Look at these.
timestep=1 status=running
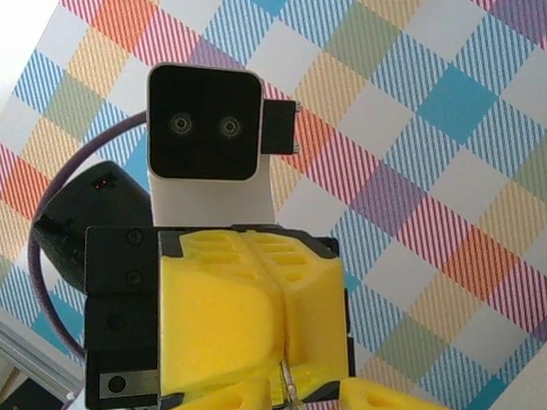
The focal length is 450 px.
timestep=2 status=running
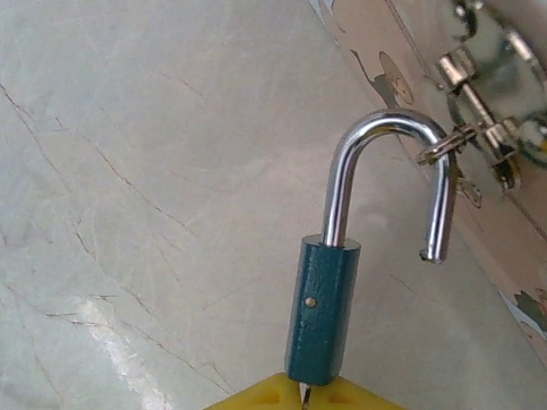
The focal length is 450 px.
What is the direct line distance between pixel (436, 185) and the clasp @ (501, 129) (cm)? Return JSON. {"answer_cm": 1.9}
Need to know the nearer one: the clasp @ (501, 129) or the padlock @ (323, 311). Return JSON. {"answer": "clasp"}
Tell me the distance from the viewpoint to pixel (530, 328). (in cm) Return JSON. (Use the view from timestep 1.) {"answer_cm": 66.3}
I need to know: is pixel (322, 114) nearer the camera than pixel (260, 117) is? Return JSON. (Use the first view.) {"answer": false}
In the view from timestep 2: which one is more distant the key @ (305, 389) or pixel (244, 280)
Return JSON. {"answer": "pixel (244, 280)"}
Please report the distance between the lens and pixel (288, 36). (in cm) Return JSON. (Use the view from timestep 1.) {"answer_cm": 70.7}
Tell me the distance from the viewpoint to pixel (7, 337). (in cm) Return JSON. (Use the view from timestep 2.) {"answer_cm": 14.0}
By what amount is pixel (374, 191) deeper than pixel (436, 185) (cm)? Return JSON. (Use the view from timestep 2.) {"answer_cm": 5.1}
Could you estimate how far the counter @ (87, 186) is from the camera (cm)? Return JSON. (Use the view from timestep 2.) {"answer_cm": 14.1}
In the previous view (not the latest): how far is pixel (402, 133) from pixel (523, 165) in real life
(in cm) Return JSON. {"answer_cm": 18.5}
